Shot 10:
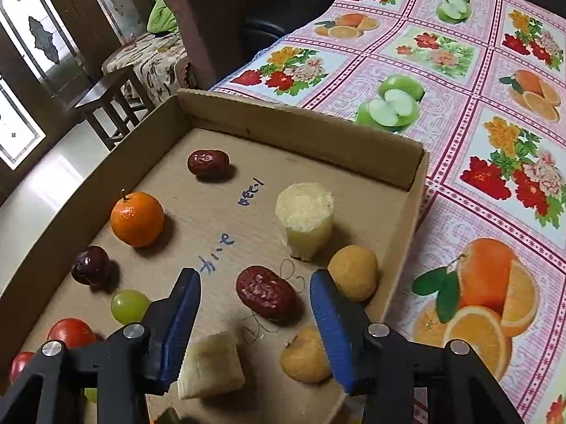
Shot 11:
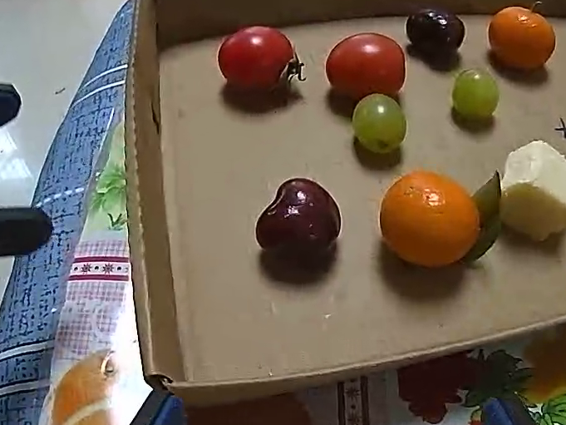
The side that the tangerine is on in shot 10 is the left.
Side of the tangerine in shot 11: right.
